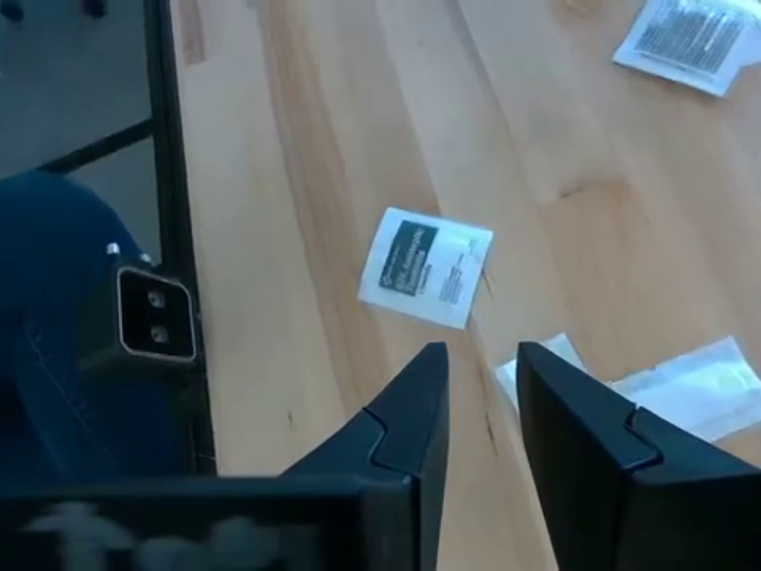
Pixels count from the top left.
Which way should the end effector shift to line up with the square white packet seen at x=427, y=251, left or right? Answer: Left
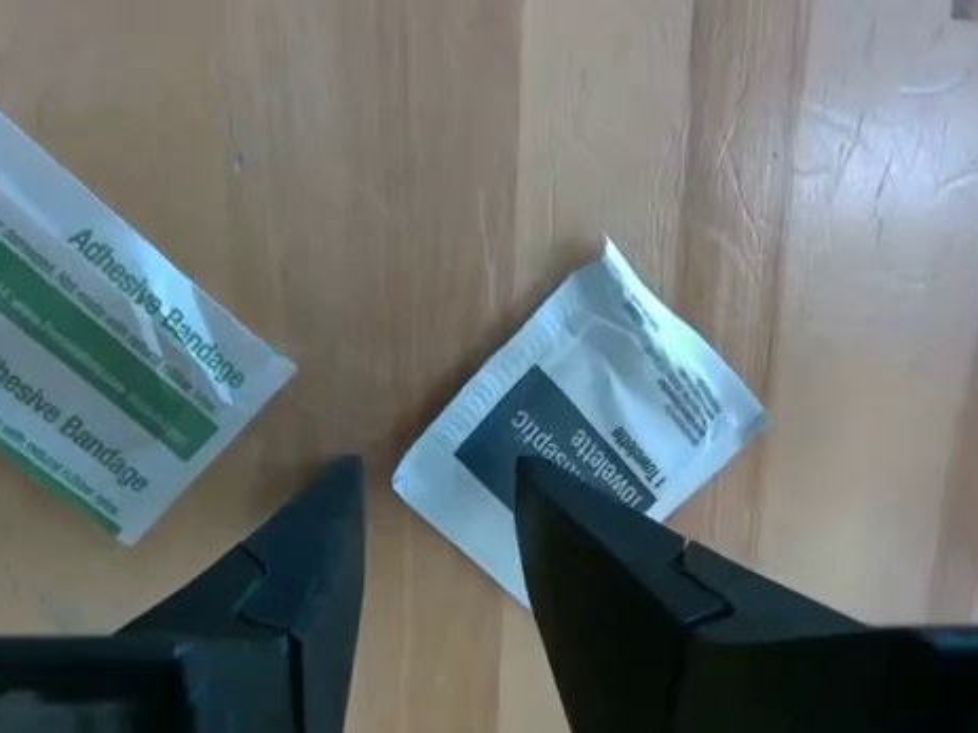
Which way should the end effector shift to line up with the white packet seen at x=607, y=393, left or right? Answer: Right
